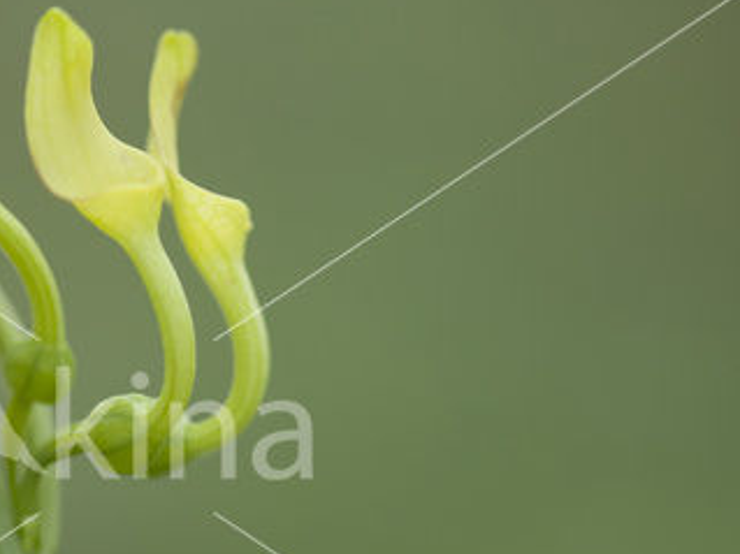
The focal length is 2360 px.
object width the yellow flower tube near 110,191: 0.006 m.
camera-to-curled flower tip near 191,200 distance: 0.146 m.
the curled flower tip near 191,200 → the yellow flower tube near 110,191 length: 0.005 m.
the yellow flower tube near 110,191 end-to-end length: 0.025 m.
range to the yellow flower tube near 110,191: 0.145 m.
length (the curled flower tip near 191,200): 0.016 m.
